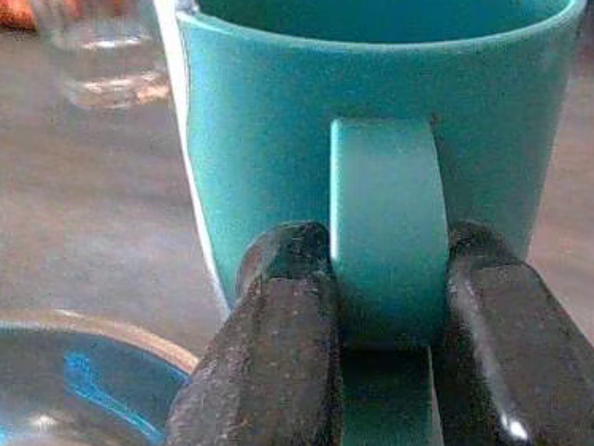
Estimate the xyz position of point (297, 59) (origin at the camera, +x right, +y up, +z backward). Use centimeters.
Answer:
(0.0, 2.3, -9.0)

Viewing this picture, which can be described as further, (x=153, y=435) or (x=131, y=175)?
(x=131, y=175)

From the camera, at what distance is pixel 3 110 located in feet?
1.159

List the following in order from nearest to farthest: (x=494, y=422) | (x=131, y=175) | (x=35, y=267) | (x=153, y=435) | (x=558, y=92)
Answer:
(x=494, y=422) < (x=558, y=92) < (x=153, y=435) < (x=35, y=267) < (x=131, y=175)

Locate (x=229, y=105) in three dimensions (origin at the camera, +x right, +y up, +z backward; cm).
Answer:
(-1.1, 1.9, -10.5)

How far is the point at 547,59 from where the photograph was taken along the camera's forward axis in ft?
0.339

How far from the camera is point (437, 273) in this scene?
0.257 feet

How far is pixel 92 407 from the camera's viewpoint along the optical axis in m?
0.162

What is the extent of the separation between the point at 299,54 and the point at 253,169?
2.5cm

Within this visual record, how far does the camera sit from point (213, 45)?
10.0 cm

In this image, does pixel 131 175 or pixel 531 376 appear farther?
pixel 131 175

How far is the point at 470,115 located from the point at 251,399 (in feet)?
0.196

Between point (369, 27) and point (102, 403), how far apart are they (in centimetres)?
11.7

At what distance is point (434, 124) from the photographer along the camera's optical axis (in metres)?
0.096

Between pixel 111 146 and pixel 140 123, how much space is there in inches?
1.00

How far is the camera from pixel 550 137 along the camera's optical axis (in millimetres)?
128

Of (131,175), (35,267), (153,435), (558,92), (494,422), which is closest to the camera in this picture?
(494,422)

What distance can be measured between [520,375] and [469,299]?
0.013 m

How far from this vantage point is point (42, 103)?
359 millimetres

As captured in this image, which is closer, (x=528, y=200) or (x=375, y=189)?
(x=375, y=189)

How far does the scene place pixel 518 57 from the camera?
0.097 metres

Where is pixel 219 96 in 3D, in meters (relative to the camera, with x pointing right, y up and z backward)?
(-0.012, 0.021, -0.106)
